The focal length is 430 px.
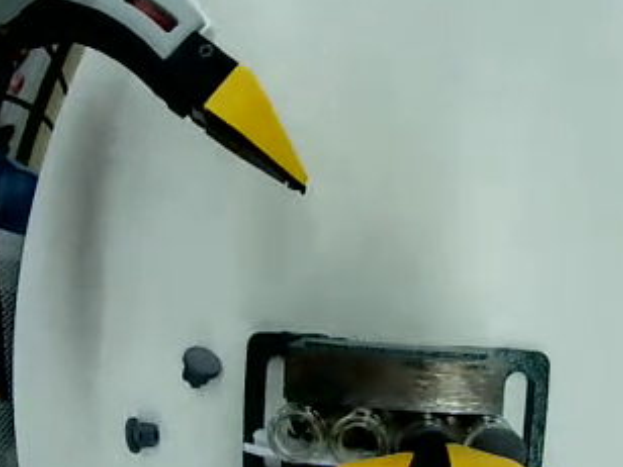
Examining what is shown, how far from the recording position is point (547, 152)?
0.621ft

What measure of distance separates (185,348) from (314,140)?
0.407 ft

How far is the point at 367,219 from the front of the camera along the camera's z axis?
20.1cm

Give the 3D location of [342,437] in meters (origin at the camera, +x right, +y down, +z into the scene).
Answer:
(0.008, 0.069, 0.134)

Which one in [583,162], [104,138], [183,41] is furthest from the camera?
[104,138]

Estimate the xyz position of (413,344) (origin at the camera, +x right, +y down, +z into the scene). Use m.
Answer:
(0.045, 0.050, 0.183)

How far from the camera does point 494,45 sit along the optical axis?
0.688 ft

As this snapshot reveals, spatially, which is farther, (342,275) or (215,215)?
(215,215)

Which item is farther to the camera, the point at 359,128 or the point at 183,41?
the point at 359,128

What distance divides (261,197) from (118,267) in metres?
0.093

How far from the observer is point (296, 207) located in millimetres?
210

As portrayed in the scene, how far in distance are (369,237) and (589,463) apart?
6.13 inches

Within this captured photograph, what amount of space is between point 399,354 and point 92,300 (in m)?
0.180

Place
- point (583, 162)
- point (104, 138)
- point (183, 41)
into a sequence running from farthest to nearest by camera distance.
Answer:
point (104, 138) → point (583, 162) → point (183, 41)

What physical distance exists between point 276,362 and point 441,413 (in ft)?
0.278

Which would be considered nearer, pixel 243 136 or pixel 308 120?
pixel 243 136

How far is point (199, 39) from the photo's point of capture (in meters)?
0.138

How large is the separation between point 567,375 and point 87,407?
25.8cm

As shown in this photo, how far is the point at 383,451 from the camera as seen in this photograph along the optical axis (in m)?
0.127

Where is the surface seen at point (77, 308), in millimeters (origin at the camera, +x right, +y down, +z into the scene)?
(-142, 42, 227)

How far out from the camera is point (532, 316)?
0.569 ft

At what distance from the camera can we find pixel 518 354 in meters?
0.166

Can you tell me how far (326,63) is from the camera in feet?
0.746
